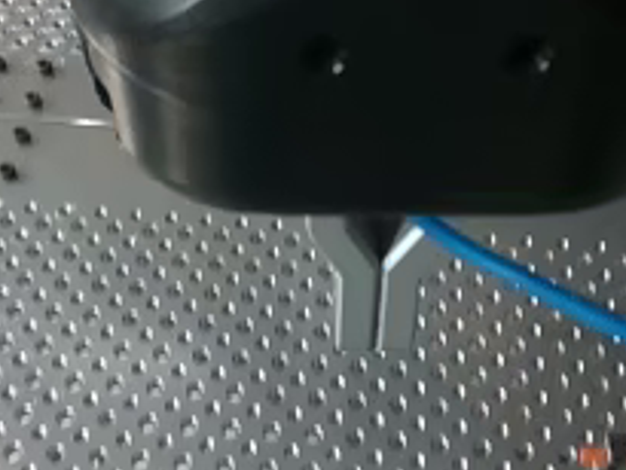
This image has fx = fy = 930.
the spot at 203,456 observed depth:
0.432 m
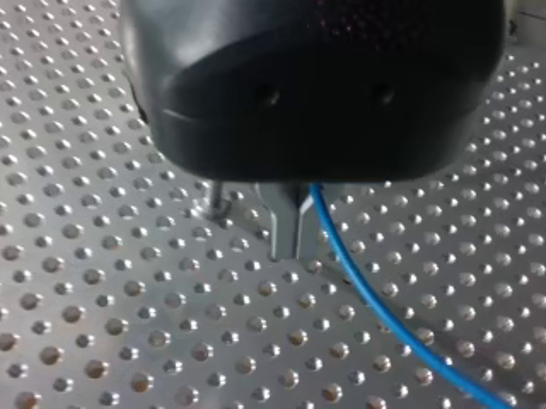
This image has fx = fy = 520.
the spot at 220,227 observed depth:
0.271 m
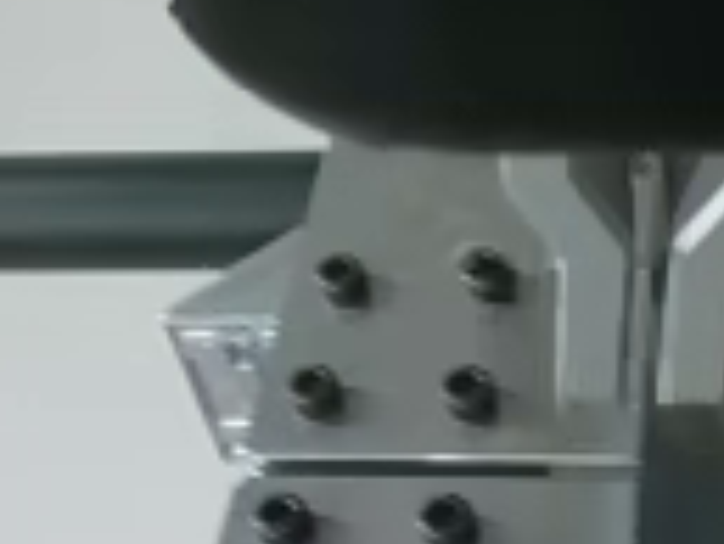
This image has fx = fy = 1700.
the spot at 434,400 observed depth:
0.320 m
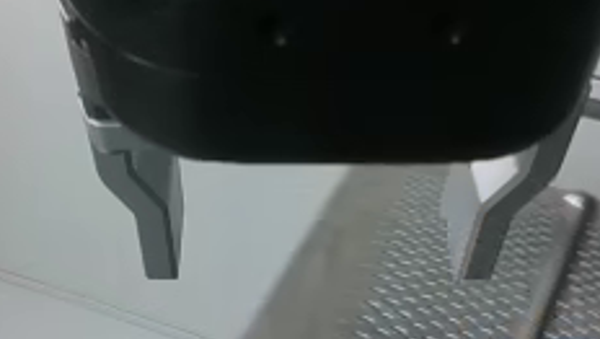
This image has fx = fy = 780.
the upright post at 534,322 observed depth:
0.310 m
